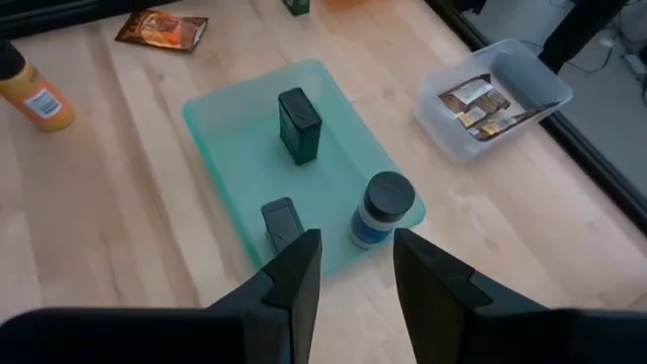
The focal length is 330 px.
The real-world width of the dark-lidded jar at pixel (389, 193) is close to 3.9 centimeters.
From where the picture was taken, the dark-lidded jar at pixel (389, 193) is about 29.9 centimeters away.
